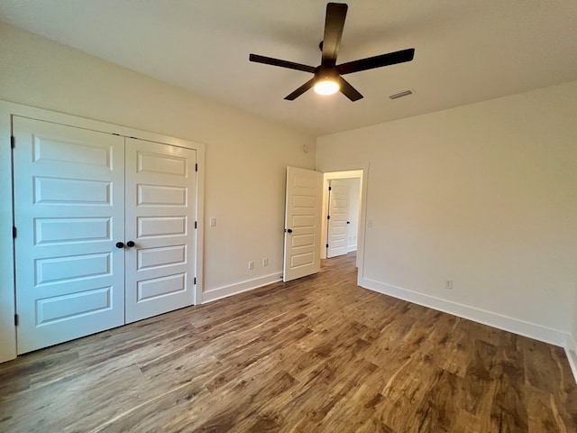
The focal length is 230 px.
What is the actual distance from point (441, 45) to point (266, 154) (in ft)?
8.41

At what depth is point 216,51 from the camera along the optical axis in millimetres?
2105

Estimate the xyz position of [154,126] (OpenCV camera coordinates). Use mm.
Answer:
(-1569, -1051, 2674)

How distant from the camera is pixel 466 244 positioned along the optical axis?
3.02m

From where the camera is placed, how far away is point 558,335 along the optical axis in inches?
97.3

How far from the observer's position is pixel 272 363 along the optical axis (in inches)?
80.8

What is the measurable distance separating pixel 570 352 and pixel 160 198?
4.67 meters

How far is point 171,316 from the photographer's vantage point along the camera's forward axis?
9.25 feet

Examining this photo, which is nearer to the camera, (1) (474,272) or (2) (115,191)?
(2) (115,191)

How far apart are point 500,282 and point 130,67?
4920mm

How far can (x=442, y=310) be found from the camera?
10.4 feet

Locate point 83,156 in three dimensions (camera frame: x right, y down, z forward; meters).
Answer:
(-2.01, -0.59, 2.23)

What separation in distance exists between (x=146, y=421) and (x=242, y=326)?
1.24 meters

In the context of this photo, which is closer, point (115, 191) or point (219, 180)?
point (115, 191)

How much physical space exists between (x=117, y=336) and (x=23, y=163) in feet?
5.97

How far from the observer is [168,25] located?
71.7 inches

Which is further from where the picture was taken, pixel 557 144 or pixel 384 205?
pixel 384 205

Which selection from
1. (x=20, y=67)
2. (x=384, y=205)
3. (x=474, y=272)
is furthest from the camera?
(x=384, y=205)

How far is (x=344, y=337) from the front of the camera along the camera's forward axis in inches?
97.7

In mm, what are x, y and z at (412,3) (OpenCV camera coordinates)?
(828, -1424, 1523)

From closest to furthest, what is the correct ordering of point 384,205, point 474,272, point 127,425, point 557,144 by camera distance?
point 127,425
point 557,144
point 474,272
point 384,205

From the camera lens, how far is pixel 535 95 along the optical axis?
2545 millimetres

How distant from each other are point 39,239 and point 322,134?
13.9ft
